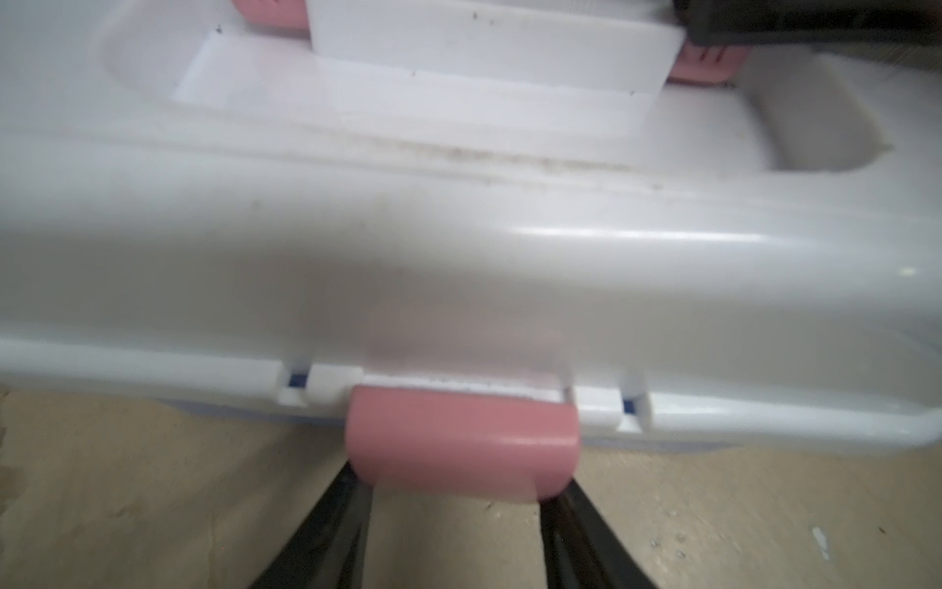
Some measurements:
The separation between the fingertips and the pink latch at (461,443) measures 35mm.
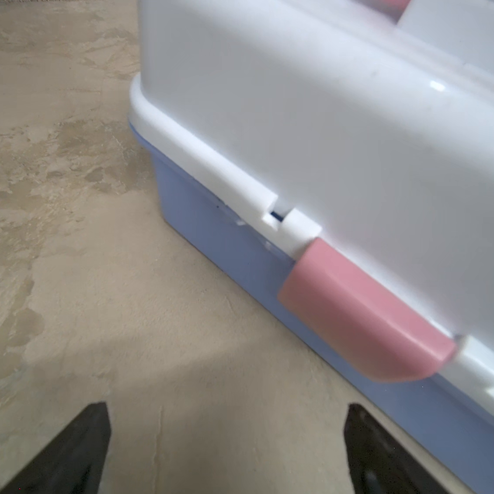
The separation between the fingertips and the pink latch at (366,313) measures 56mm.
